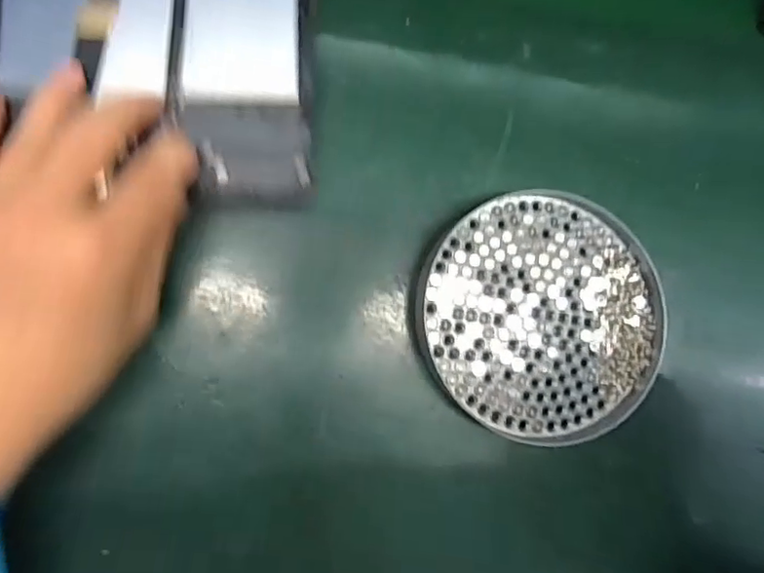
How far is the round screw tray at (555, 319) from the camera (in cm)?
28.2
